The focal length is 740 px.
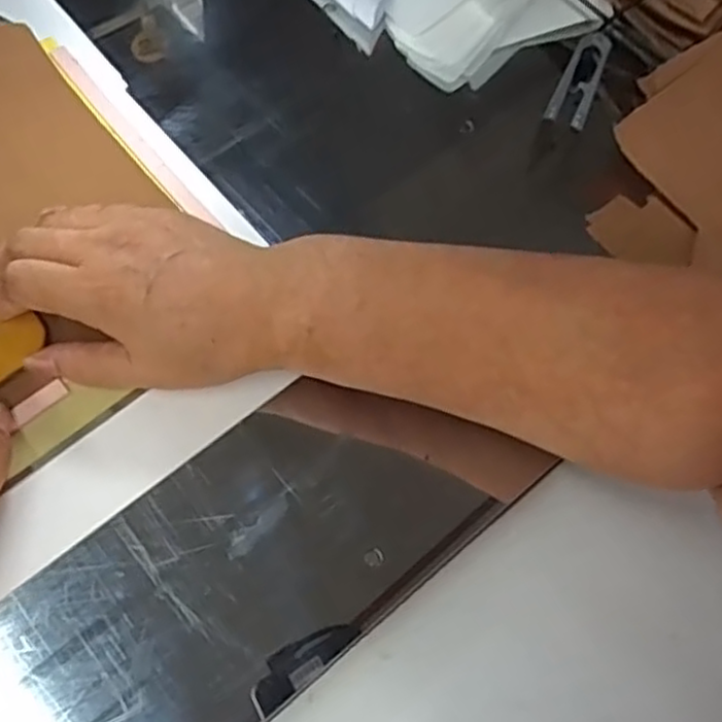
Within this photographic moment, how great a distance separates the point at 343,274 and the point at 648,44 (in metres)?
0.281

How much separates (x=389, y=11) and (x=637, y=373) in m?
0.295

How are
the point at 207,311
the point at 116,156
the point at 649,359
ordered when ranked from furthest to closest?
the point at 116,156
the point at 207,311
the point at 649,359

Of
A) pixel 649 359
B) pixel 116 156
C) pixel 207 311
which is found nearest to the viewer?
pixel 649 359

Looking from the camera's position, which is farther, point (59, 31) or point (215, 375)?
point (59, 31)

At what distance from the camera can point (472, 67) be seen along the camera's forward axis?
1.498 ft

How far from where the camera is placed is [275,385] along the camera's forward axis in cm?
34.4

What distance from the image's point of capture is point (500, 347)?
0.302 m

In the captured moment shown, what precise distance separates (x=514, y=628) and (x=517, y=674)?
0.066 ft

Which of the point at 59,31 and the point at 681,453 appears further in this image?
the point at 59,31

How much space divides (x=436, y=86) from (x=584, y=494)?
10.02 inches

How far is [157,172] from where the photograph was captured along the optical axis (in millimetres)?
405

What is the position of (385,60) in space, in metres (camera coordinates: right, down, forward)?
(0.014, -0.185, 0.470)

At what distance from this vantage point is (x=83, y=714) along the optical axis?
11.44 inches

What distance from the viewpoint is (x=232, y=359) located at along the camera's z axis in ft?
1.072

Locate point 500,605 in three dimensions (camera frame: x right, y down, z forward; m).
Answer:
(0.066, 0.117, 0.354)

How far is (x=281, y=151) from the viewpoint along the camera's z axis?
42.4 cm

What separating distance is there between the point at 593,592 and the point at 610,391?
11.8 centimetres

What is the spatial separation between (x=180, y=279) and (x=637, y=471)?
8.21 inches

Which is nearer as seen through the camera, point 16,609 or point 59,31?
point 16,609

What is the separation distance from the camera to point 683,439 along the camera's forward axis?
0.946 ft

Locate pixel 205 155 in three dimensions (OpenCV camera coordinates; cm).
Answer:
(-8.8, -11.5, 41.4)

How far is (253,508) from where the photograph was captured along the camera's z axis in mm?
337
